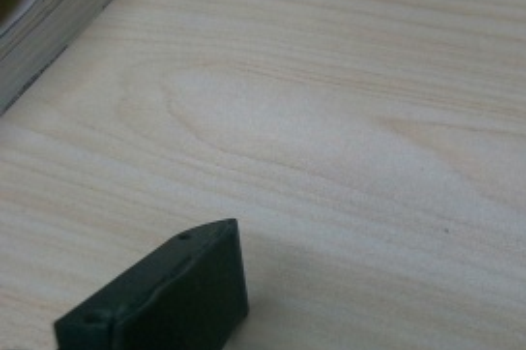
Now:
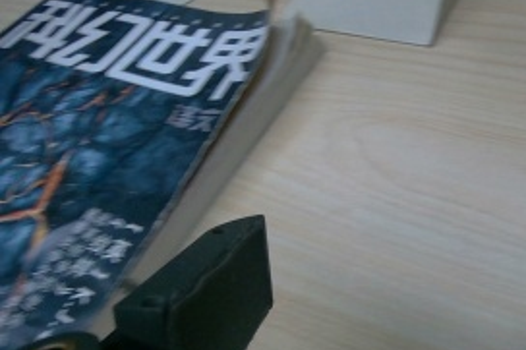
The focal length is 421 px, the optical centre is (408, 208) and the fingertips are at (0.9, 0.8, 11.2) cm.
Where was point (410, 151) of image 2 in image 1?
[231, 102]
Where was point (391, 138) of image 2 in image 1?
[208, 86]
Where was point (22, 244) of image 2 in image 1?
out of view
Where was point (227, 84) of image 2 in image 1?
out of view
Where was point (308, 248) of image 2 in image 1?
[78, 234]
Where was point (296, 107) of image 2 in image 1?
[84, 48]
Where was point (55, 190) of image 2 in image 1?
out of view
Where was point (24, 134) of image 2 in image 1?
out of view
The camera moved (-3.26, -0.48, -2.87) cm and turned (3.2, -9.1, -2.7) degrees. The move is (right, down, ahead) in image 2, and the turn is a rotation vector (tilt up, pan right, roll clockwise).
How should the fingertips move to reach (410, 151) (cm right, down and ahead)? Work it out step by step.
Match in image 1: (231, 102)
Lens distortion: small
Without the rotation = (231, 102) rotated by (-3.2, 9.1, 2.7) degrees = (311, 125)
Disparity in x = 311 - 410 = -99 px
Pixels from centre = 311 - 408 = -97 px
Depth = (focal length * move right - pixels from centre * move ahead) / disparity = (421 * (-3.26) - (-97) * (-2.87)) / (-99) = (-1372.46 - 278.39) / (-99) = -1650.85 / (-99) = 16.7 cm
Right of the camera = (x - centre x) * depth / focal length = (410 - 408) * 16.7 / 421 = 0.1 cm
Down from the camera = (y - centre y) * depth / focal length = (151 - 208) * 16.7 / 421 = -2.3 cm
Offset = (right, down, depth) - fingertips = (0.1, -2.3, 16.7) - (0.9, 0.8, 11.2) = (-0.8, -3.1, 5.5) cm
Is that point where the fingertips would close? no
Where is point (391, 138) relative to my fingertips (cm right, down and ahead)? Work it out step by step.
Match in image 1: (208, 86)
Lens distortion: small
Without the rotation = (208, 86) rotated by (-3.2, 9.1, 2.7) degrees = (292, 110)
Disparity in x = 292 - 391 = -99 px
Pixels from centre = 292 - 408 = -116 px
Depth = (focal length * move right - pixels from centre * move ahead) / disparity = (421 * (-3.26) - (-116) * (-2.87)) / (-99) = (-1372.46 - 332.92) / (-99) = -1705.38 / (-99) = 17.2 cm
Right of the camera = (x - centre x) * depth / focal length = (391 - 408) * 17.2 / 421 = -0.7 cm
Down from the camera = (y - centre y) * depth / focal length = (138 - 208) * 17.2 / 421 = -2.9 cm
Offset = (right, down, depth) - fingertips = (-0.7, -2.9, 17.2) - (0.9, 0.8, 11.2) = (-1.6, -3.7, 6.0) cm
Is that point where the fingertips would close? no
